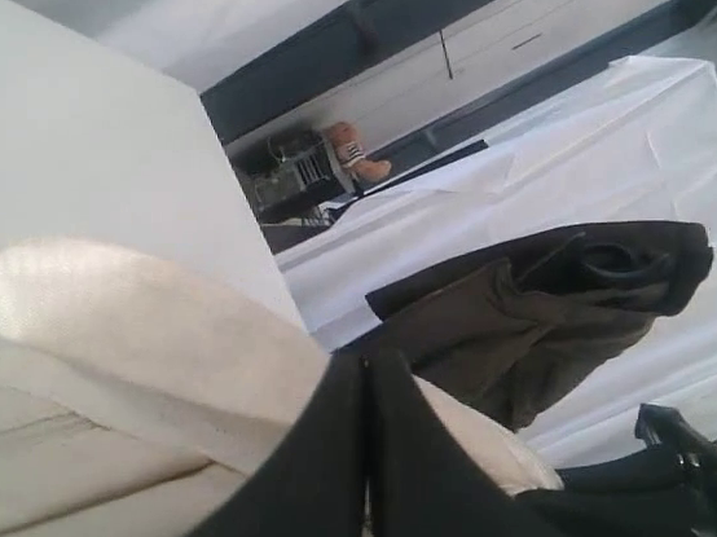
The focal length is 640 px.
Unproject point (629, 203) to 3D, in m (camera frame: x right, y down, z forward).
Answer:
(1.071, -0.257, 2.524)

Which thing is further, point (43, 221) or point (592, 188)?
point (592, 188)

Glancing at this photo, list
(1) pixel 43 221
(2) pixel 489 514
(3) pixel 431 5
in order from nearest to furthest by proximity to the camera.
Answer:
(2) pixel 489 514 < (1) pixel 43 221 < (3) pixel 431 5

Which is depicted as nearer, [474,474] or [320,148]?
[474,474]

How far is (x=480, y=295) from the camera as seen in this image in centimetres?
106.6

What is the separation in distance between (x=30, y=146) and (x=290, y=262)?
1.844m

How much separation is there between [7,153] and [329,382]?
0.299m

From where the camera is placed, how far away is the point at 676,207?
8.410 feet

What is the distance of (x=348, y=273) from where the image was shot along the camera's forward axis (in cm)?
221.8

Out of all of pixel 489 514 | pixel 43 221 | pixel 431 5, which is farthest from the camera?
pixel 431 5

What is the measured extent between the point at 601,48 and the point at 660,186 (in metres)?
0.714

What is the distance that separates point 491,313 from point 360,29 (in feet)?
4.511

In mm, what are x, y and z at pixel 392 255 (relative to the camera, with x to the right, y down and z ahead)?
(122, -46, 2260)

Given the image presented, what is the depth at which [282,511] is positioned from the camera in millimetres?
70

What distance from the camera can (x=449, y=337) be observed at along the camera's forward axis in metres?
1.011

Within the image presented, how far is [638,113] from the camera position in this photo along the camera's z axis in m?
2.494

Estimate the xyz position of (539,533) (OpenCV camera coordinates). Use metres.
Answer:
(0.018, 0.026, 0.066)

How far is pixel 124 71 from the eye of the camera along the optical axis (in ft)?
1.696

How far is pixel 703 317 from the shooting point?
2669 millimetres

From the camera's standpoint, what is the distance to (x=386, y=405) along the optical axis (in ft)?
0.310

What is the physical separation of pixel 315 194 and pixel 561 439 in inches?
55.28

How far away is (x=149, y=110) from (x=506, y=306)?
0.702 meters

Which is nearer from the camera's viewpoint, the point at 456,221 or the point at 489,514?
the point at 489,514
